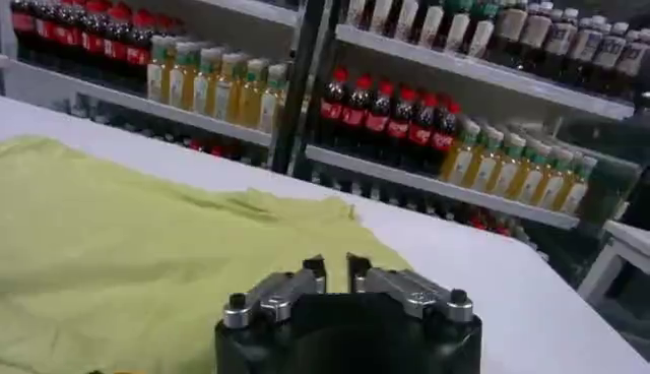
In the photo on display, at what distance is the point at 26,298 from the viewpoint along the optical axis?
21.6 cm

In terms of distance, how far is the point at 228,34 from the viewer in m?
1.254

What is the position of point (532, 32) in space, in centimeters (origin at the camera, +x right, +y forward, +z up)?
(57.1, 93.3, 45.2)

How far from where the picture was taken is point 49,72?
1004 mm

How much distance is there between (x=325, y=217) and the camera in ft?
1.474

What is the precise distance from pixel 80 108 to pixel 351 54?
100.8 centimetres

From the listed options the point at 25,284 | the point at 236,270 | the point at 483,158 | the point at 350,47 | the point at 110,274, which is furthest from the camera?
the point at 350,47

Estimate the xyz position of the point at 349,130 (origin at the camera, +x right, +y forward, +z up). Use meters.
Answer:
(0.064, 1.043, 0.194)

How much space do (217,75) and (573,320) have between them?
1029 mm

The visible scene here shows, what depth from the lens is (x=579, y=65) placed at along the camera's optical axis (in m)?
0.953

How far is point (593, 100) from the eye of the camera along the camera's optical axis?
958 mm

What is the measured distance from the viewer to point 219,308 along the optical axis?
9.93 inches

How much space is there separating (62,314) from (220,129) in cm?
89.0

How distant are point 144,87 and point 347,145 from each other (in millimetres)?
670

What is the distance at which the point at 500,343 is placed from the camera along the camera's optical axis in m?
0.305

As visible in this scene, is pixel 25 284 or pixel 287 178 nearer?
pixel 25 284

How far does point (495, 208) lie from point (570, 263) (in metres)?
0.308

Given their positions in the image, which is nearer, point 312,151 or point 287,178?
point 287,178

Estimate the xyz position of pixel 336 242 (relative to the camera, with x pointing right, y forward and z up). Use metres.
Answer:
(0.009, 0.396, -0.057)

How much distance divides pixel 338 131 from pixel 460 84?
0.547 metres

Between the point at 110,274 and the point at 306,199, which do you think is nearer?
the point at 110,274

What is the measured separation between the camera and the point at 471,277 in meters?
0.406

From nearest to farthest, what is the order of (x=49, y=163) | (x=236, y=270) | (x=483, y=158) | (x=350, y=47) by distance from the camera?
(x=236, y=270), (x=49, y=163), (x=483, y=158), (x=350, y=47)
